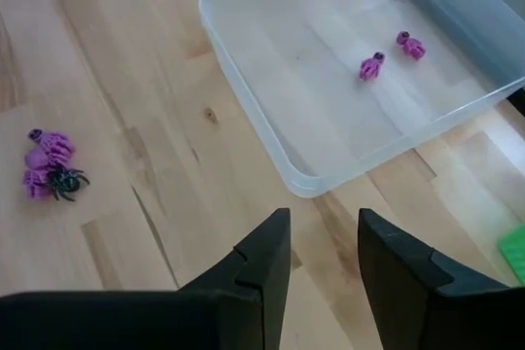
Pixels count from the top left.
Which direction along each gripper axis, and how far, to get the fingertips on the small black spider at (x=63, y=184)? Left by 7.5 inches, down by 1.4 inches, forward by 4.9 inches.
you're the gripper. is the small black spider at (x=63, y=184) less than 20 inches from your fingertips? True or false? True.
